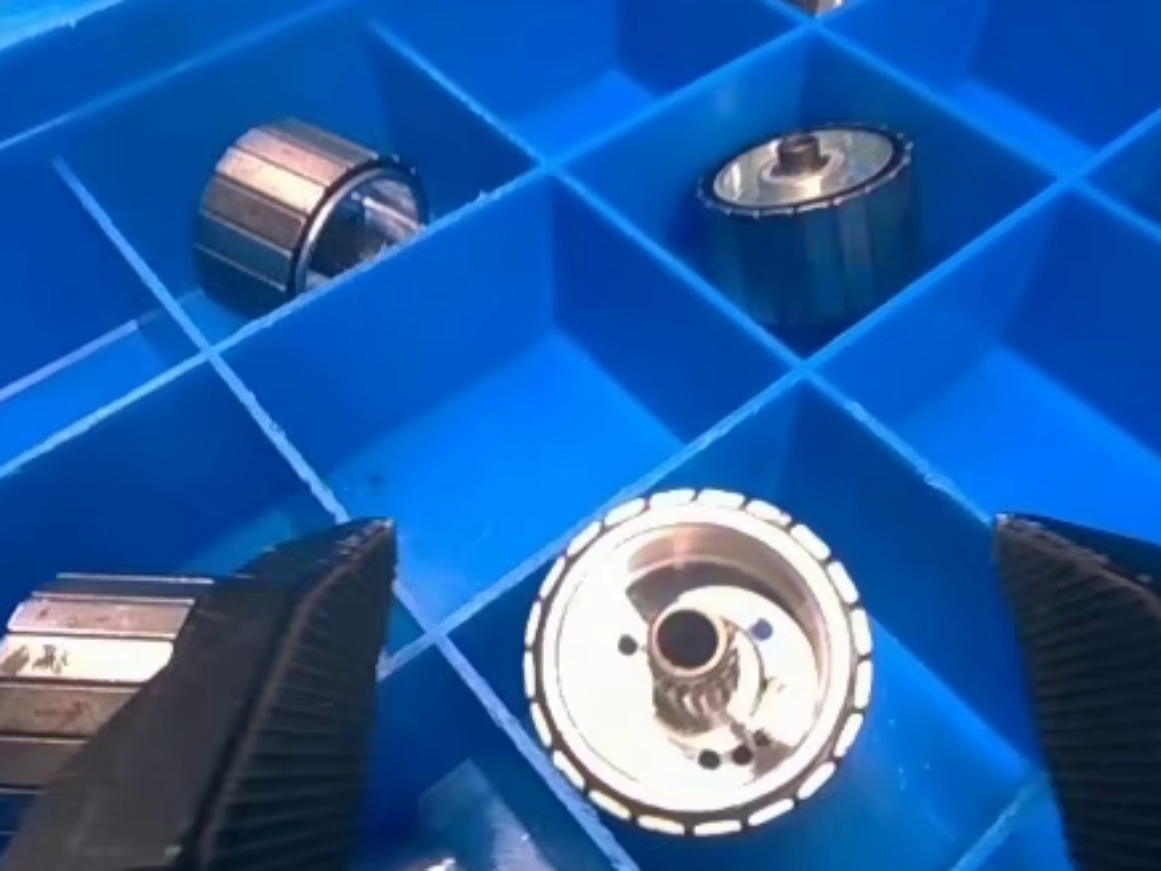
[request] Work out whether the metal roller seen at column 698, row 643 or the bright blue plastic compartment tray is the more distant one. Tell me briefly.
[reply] The bright blue plastic compartment tray, it's more distant.
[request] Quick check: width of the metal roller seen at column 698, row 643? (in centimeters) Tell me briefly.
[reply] About 4.1 centimeters across.
